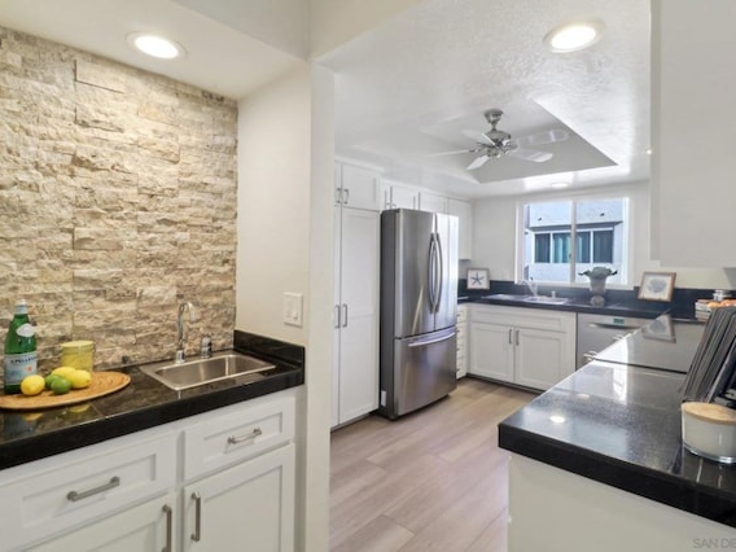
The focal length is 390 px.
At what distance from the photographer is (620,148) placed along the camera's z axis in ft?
8.64

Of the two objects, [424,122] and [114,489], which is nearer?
[114,489]

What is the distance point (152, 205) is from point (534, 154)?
2.45m

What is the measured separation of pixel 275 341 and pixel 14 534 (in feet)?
3.11

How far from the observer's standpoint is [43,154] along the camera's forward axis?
143 cm

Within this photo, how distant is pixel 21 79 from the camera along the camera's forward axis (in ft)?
4.53

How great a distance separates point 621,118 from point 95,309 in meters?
2.71

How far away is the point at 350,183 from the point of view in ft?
10.3

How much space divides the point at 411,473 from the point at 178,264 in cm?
187

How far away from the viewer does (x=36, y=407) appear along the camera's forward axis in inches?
46.2

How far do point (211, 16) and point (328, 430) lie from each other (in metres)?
1.63

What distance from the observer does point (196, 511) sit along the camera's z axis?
1.29m

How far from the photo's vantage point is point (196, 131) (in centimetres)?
181

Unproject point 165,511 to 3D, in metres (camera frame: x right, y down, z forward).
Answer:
(-0.64, 0.74, 1.23)

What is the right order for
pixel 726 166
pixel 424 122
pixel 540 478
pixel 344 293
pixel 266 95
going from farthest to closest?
pixel 344 293, pixel 424 122, pixel 266 95, pixel 540 478, pixel 726 166

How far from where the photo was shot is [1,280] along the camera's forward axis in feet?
4.45

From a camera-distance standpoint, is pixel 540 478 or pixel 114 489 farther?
pixel 114 489

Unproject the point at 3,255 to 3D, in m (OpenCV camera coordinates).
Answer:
(-1.25, -0.07, 1.35)

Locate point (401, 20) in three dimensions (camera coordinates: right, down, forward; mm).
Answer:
(109, -832, 1258)

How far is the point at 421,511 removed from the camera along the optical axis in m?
2.10

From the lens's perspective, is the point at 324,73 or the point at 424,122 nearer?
the point at 324,73

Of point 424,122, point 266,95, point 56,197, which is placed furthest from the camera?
point 424,122

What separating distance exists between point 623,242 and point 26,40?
4.72 metres
